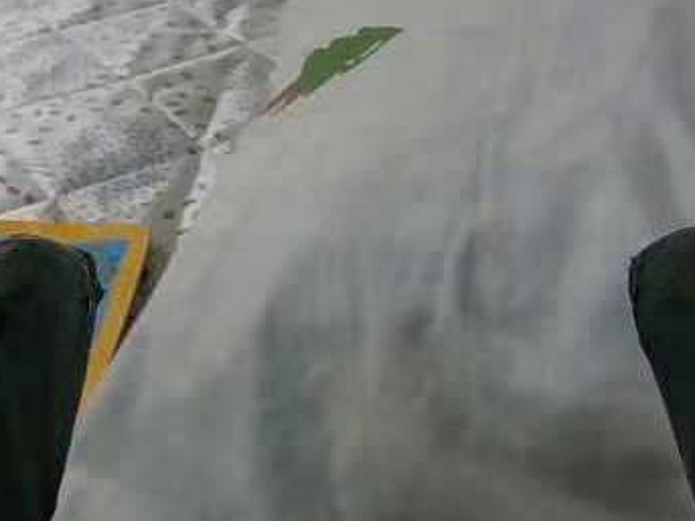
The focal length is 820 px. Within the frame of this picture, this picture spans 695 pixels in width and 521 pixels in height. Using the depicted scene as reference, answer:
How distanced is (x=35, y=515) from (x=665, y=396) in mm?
69

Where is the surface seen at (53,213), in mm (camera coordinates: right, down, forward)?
(-151, -24, 419)

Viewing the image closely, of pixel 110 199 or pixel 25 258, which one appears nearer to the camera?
pixel 25 258

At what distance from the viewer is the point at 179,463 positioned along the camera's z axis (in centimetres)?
23.3

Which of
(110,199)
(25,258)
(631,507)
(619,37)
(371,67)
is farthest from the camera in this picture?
(110,199)

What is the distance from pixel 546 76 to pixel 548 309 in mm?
67

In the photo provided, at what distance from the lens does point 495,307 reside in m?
0.203

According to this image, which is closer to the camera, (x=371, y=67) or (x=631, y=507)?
(x=631, y=507)

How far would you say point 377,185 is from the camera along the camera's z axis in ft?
0.726

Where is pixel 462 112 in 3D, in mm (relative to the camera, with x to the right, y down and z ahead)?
(31, -41, 226)

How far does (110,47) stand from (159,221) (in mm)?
214

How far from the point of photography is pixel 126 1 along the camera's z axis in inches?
25.10

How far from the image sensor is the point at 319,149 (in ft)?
0.777

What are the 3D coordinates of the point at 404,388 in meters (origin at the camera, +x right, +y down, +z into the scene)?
(0.014, 0.032, 0.210)

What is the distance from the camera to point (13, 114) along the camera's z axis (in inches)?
19.48

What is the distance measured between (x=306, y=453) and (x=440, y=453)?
0.114 ft

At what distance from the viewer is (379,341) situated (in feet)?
0.694

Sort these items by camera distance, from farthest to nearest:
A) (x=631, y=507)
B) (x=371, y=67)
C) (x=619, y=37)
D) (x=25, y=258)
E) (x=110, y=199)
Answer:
1. (x=110, y=199)
2. (x=371, y=67)
3. (x=619, y=37)
4. (x=631, y=507)
5. (x=25, y=258)

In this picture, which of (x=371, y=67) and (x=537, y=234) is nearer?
(x=537, y=234)

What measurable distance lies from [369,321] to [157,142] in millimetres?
299

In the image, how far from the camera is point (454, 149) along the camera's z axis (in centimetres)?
22.0

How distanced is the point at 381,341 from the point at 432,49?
9.3 centimetres

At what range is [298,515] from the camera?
22.0 centimetres
